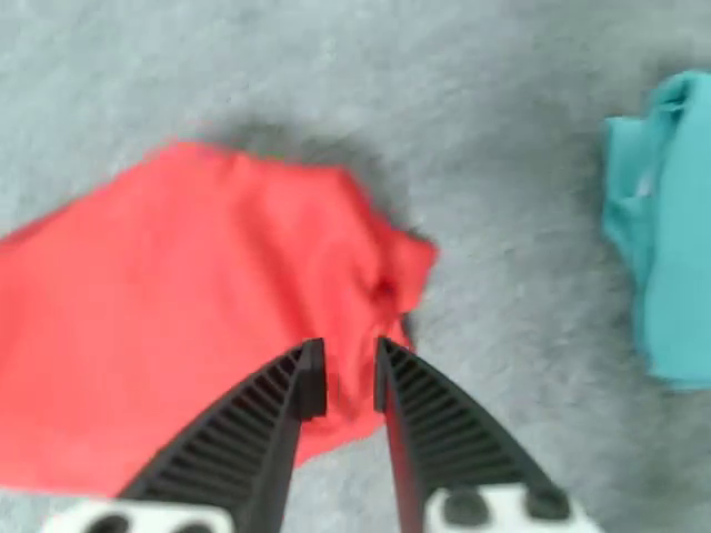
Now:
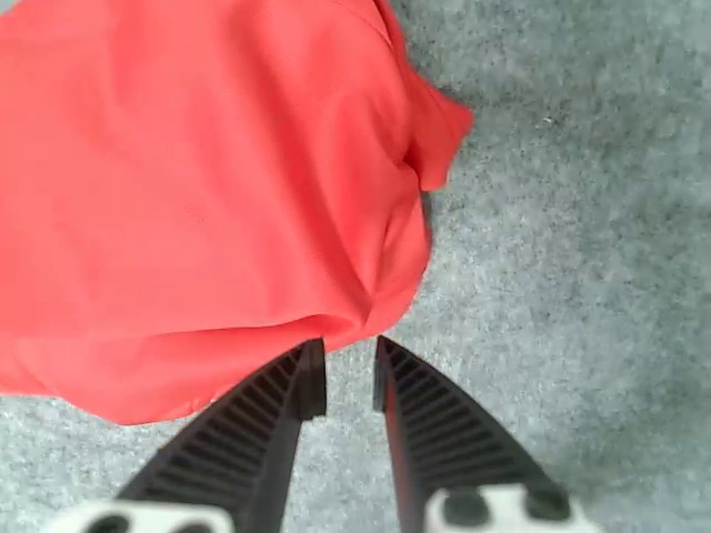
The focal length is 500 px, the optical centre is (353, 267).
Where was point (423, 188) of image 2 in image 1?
[399, 309]
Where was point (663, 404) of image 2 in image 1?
[641, 497]
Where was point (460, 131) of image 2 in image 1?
[426, 261]
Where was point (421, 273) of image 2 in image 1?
hidden
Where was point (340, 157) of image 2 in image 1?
[326, 292]
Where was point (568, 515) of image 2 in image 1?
on the gripper
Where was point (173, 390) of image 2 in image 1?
hidden
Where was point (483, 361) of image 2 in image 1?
hidden
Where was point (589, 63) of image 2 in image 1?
[527, 207]
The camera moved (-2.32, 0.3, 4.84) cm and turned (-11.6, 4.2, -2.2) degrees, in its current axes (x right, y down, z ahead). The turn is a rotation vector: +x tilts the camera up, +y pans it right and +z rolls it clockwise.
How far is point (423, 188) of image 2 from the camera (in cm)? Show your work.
Match in image 1: (399, 309)
Lens distortion: small
Without the rotation = (399, 309) rotated by (11.6, -4.2, 2.2) degrees = (363, 208)
Parallax in x = 363 - 423 = -60 px
Pixels from centre = 363 - 353 = 10 px
Depth = (focal length × move right - pixels from centre × move ahead) / parallax = (500 × (-2.32) - 10 × 4.84) / (-60) = (-1160 - 48.4) / (-60) = -1208.4 / (-60) = 20.1 cm
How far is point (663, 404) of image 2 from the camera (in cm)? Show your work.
Match in image 1: (641, 497)
Lens distortion: small
Without the rotation = (641, 497) rotated by (11.6, -4.2, 2.2) degrees = (571, 386)
Parallax in x = 571 - 663 = -92 px
Pixels from centre = 571 - 353 = 218 px
Depth = (focal length × move right - pixels from centre × move ahead) / parallax = (500 × (-2.32) - 218 × 4.84) / (-92) = (-1160 - 1055.12) / (-92) = -2215.12 / (-92) = 24.1 cm
